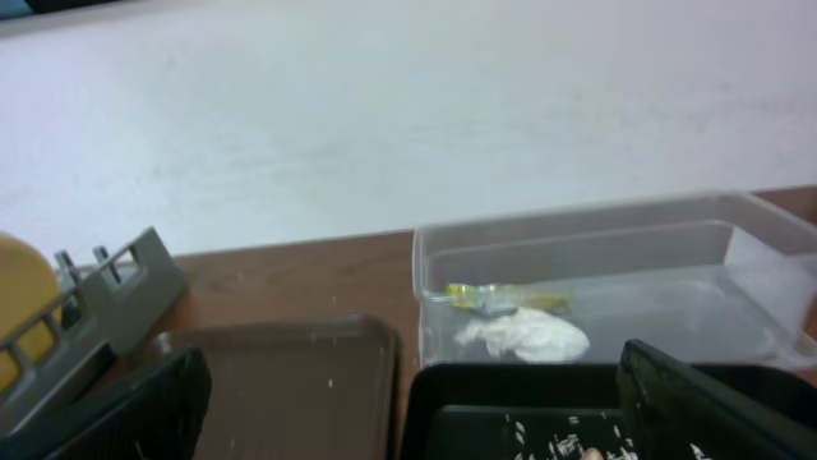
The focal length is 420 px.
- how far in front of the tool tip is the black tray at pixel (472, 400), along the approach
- ~17.6 cm
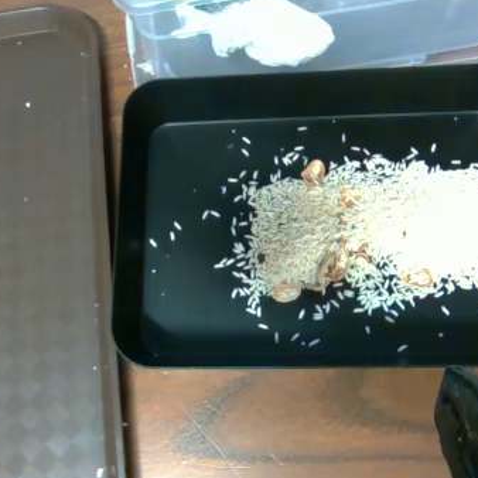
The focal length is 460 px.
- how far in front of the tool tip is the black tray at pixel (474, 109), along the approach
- ~26.0 cm
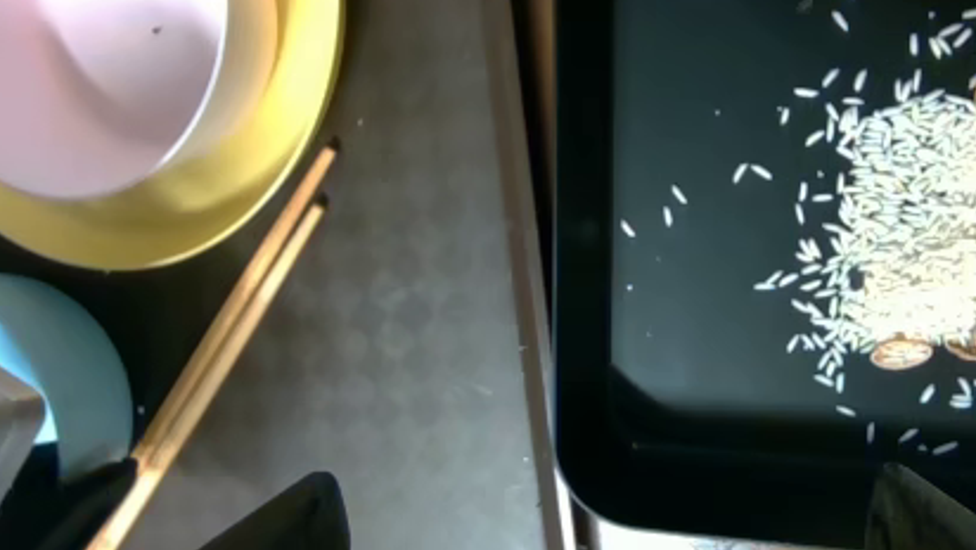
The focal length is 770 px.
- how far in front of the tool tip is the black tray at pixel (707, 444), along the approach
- ~13.8 cm
